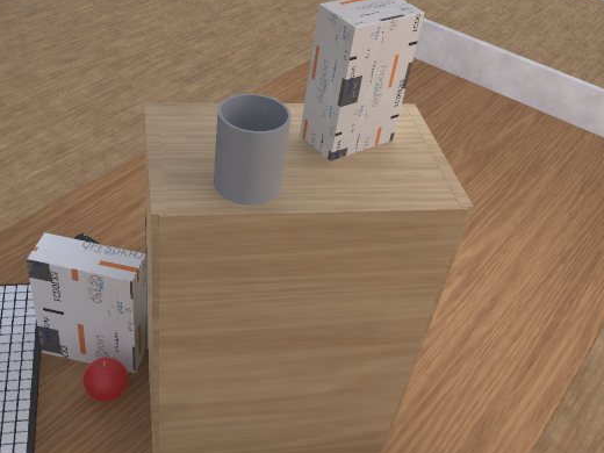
depth gap the spot at (108, 389) vs the spot at (224, 306):
10.4 inches
sensor-to-spot at (551, 134) distance:
75.5 inches
lens-to-mug near (249, 151) distance:
27.7 inches
